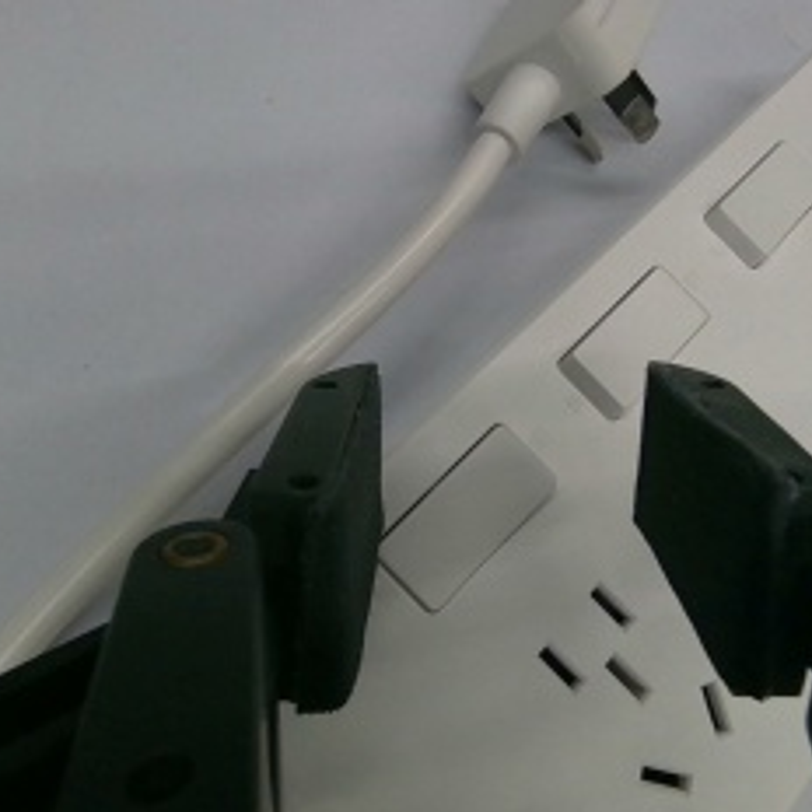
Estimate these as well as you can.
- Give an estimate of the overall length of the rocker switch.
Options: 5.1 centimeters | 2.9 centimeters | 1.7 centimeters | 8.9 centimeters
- 2.9 centimeters
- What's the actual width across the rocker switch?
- 1.4 centimeters
